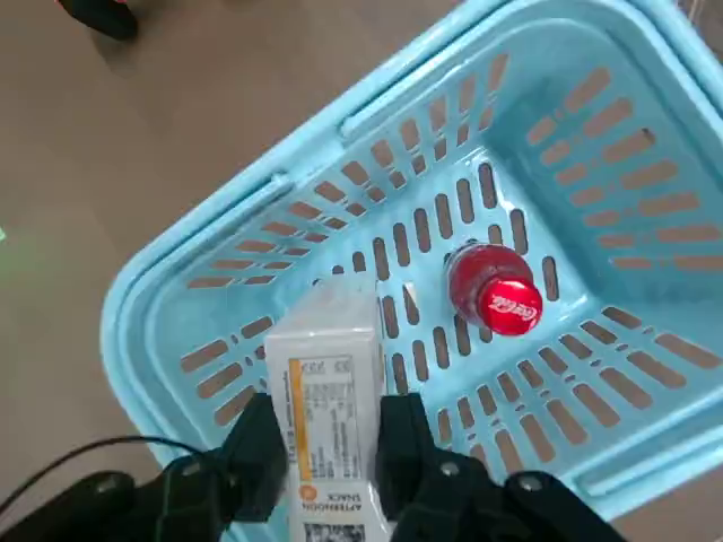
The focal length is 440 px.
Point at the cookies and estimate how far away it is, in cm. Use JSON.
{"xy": [325, 384], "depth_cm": 12.4}
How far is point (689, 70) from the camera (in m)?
0.181
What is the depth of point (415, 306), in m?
0.384
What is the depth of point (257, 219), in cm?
23.2
